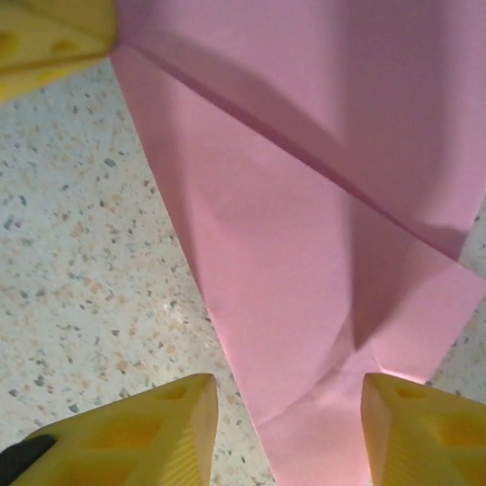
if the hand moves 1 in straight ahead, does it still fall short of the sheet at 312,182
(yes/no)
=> Yes
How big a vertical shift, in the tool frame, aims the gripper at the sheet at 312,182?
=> Up 1.5 in
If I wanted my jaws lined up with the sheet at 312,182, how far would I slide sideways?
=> Right 0.3 in
